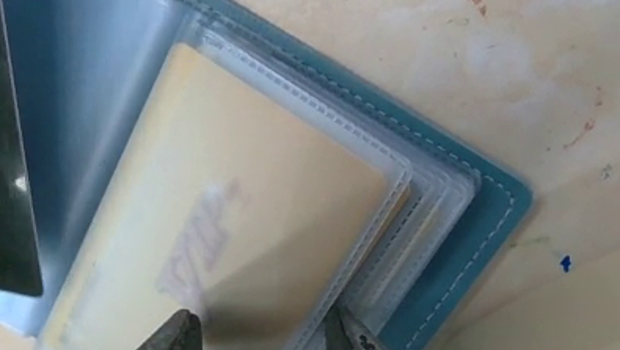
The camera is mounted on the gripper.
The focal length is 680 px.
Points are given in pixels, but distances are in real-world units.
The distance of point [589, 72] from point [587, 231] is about 34 millimeters.
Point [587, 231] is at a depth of 151 millimeters.
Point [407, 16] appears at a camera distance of 146 millimeters.
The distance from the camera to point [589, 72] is 143 millimeters.
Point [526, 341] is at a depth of 131 millimeters.
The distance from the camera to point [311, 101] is 135 millimeters.
